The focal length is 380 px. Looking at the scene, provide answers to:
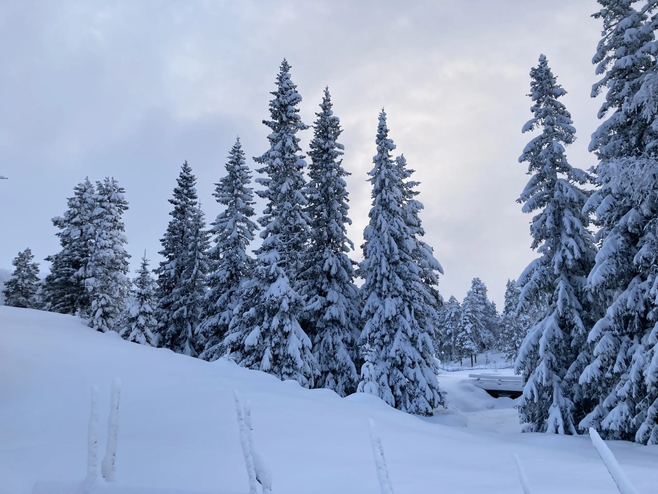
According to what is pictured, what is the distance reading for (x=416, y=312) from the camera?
20.6 metres

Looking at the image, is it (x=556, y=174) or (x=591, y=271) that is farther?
(x=556, y=174)

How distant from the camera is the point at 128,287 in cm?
2878

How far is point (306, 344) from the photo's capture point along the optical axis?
17.5 metres

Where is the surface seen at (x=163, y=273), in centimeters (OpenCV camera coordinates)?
(-1150, 186, 2669)

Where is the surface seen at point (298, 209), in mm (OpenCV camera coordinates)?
(-1540, -1919, 19594)

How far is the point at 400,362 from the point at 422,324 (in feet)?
9.39

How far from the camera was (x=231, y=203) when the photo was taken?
80.1 ft

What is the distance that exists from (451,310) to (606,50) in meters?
61.9

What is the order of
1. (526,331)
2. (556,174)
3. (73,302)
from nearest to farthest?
(556,174) → (73,302) → (526,331)

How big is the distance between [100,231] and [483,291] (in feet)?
214

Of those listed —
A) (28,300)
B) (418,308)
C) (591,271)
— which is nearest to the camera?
(591,271)

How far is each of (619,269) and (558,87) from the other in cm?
841

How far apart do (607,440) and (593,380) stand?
170 cm

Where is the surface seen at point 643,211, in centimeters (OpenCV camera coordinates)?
(901, -101, 1102)

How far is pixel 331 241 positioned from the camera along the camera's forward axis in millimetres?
22047

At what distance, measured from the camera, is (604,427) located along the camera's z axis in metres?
10.9

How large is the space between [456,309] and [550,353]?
58.6 meters

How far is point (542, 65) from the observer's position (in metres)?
16.1

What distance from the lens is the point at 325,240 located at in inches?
857

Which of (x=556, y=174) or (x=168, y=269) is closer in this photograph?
(x=556, y=174)

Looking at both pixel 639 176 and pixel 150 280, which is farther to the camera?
pixel 150 280

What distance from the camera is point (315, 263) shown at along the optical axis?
2177 cm
